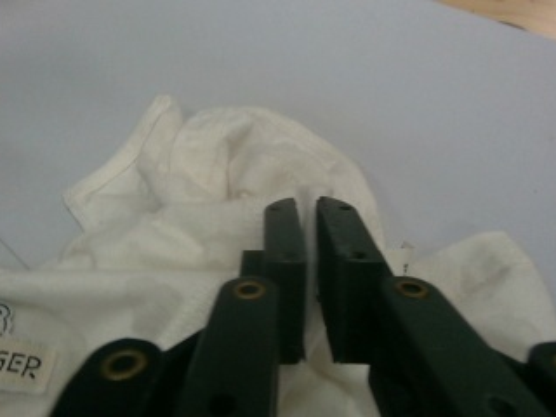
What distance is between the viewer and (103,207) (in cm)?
18.1

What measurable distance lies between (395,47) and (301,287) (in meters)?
0.215

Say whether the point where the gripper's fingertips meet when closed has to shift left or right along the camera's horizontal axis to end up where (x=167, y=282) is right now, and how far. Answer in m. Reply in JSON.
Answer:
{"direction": "left", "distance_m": 0.047}

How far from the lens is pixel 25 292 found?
143 millimetres

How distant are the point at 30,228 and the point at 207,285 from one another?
0.363 feet

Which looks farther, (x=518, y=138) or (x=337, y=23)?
(x=337, y=23)

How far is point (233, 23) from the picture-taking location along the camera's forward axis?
26.4 cm

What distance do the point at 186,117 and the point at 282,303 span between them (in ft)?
0.533

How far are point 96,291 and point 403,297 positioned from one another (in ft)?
0.371

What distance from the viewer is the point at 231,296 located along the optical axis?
71 millimetres

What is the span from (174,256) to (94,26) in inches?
8.33

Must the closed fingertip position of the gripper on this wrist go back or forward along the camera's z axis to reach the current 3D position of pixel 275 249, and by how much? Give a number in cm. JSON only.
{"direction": "back", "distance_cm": 2.8}

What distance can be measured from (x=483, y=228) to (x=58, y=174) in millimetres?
213

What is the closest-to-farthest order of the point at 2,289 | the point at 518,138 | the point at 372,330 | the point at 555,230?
1. the point at 372,330
2. the point at 2,289
3. the point at 555,230
4. the point at 518,138

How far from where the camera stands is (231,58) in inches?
9.58

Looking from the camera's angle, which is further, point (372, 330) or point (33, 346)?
point (33, 346)

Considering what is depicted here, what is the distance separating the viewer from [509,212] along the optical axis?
0.580ft

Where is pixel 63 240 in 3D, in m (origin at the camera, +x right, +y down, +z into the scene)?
(-0.101, 0.015, 0.175)

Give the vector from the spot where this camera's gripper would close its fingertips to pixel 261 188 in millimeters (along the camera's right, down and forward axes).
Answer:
(-14, -17, 53)

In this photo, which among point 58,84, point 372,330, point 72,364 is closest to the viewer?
point 372,330

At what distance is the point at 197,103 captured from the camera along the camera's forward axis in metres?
0.221

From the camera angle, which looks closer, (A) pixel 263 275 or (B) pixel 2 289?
(A) pixel 263 275

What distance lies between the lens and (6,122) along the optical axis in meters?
0.218

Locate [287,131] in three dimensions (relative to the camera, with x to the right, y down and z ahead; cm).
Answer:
(0.5, -3.8, 18.8)

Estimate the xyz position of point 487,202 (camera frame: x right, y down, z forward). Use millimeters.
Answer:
(100, -3, 180)

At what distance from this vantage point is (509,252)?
0.459 ft

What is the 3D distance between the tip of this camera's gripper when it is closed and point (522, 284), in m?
0.078
